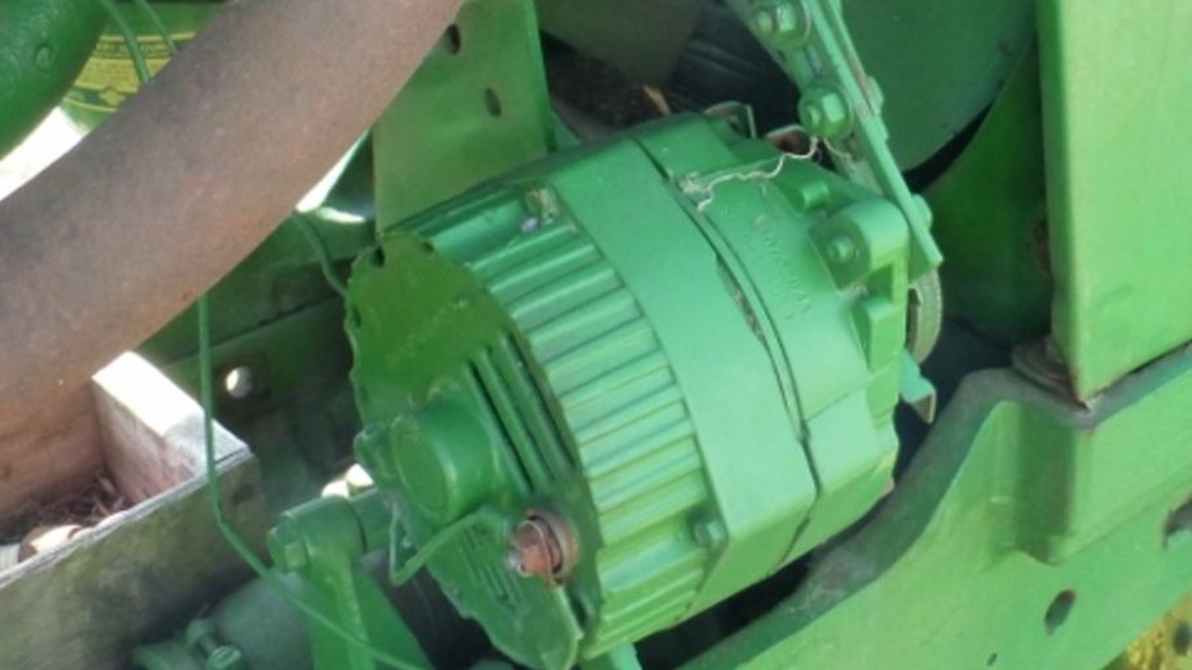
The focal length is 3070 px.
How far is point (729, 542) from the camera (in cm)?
93.6
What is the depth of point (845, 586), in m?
1.027
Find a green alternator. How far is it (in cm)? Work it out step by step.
Location: (628, 385)
Edge pixels: (400, 521), (900, 223)
Span in pixels = sqrt((900 - 400)^2 + (521 - 223)^2) = 582 px
True span ≈ 18.0 cm
Depth = focal length * true span / span in pixels = 3070 * 18.0 / 582 = 94.9 cm
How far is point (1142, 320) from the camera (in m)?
1.061
